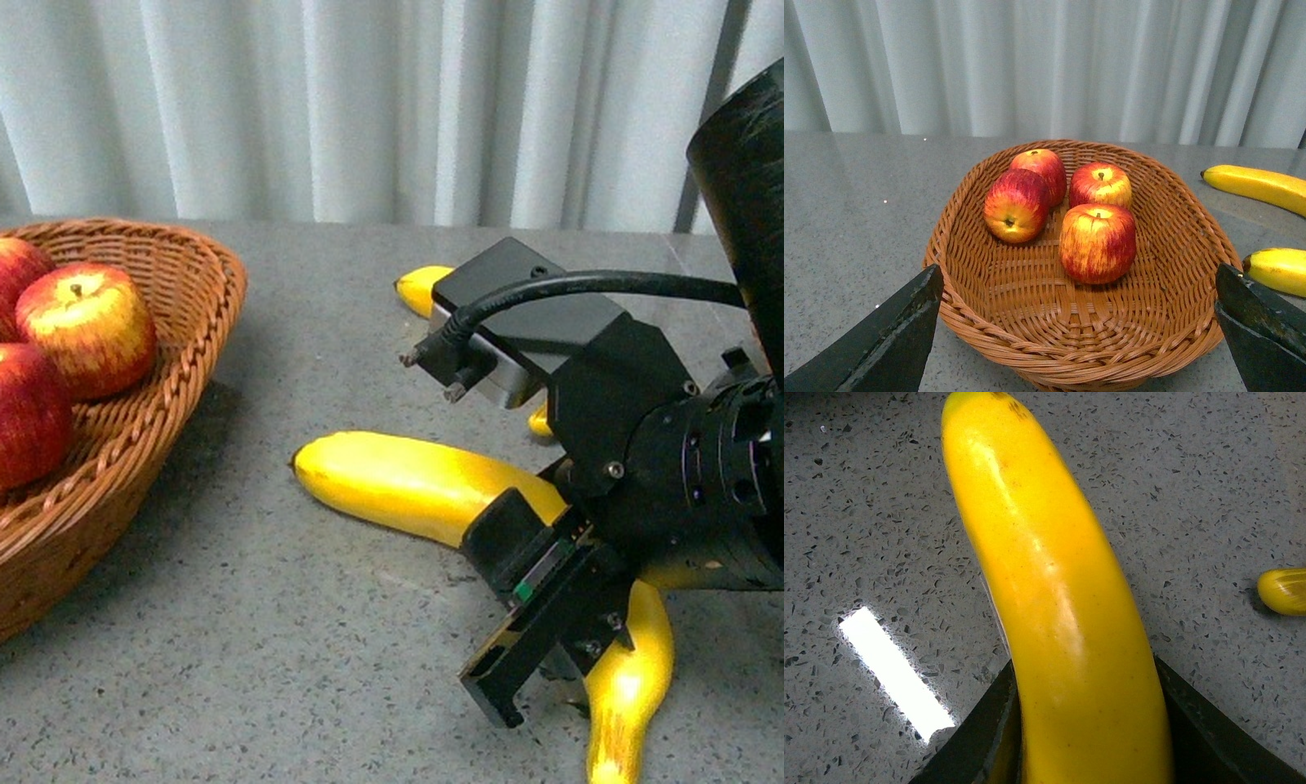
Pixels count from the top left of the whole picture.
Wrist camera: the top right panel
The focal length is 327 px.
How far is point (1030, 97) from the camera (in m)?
0.65
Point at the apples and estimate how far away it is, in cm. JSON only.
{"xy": [1098, 242], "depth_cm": 25.6}
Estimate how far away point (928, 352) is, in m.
0.09
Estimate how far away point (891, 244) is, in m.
0.35
